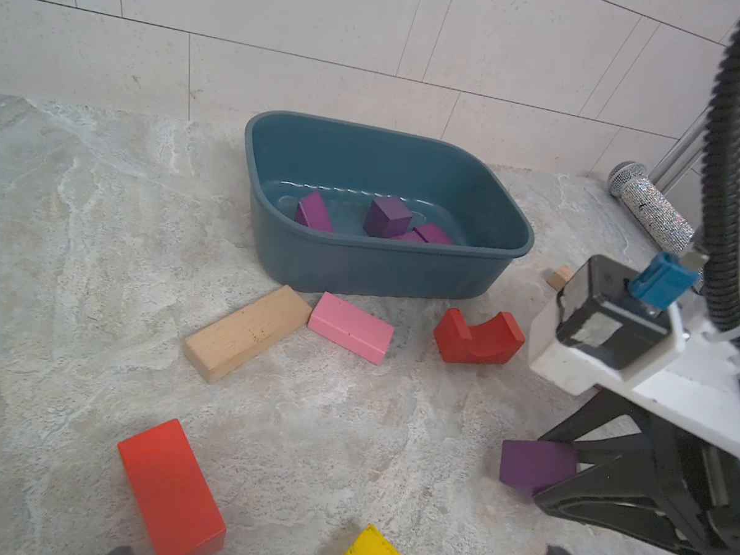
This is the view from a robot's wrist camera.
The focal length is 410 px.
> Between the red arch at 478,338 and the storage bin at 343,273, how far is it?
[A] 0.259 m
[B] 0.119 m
B
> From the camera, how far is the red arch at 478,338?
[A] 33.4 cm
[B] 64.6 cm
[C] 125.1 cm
A
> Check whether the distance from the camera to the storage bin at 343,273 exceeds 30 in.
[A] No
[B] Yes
A
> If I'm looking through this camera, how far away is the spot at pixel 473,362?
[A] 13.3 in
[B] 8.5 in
A
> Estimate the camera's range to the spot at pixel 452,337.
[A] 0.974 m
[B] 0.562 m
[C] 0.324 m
C
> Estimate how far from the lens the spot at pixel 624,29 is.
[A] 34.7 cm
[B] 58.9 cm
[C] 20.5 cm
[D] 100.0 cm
B
